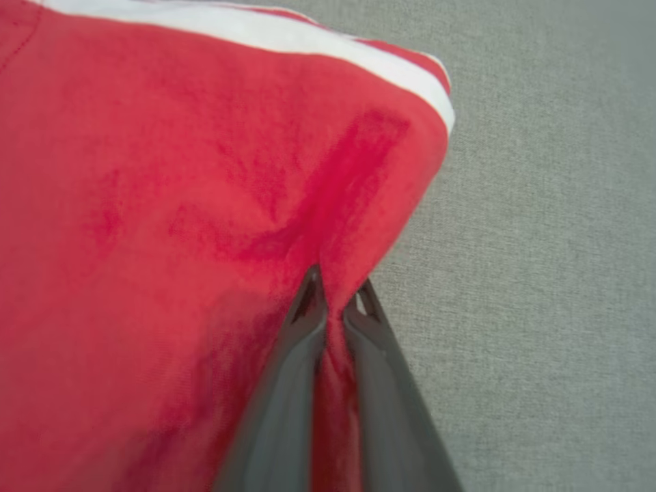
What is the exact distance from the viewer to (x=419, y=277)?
0.15m

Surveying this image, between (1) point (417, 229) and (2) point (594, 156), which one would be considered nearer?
(1) point (417, 229)

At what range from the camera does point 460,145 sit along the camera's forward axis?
17.1 centimetres

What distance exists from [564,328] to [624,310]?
4.3 centimetres

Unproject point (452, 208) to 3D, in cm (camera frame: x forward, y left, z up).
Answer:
(16.3, -6.0, 1.8)

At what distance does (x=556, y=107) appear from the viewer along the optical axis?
0.20m

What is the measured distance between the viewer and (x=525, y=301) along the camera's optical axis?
0.535 feet

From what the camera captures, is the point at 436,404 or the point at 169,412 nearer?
the point at 169,412

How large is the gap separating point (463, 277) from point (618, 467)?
0.12 m

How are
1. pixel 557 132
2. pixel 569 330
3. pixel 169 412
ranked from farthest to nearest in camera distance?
pixel 557 132, pixel 569 330, pixel 169 412

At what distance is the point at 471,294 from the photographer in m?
0.16

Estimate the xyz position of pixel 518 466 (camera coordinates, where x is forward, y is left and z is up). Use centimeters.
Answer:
(14.9, -8.5, -9.9)

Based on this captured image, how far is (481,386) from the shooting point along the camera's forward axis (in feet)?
0.49

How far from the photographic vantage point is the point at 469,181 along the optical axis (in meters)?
0.17

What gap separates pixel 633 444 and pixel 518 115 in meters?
0.18

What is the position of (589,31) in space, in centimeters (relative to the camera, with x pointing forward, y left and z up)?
(22.6, -18.1, 14.8)

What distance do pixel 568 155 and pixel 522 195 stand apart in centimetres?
4.5

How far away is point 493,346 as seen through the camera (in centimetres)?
15.5

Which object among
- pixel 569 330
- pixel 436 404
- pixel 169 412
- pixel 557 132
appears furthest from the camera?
pixel 557 132

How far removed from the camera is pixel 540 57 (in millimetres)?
203

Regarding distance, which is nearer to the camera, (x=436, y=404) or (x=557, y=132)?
(x=436, y=404)

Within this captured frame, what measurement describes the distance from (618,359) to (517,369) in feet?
0.21

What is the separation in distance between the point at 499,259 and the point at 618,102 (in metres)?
0.15
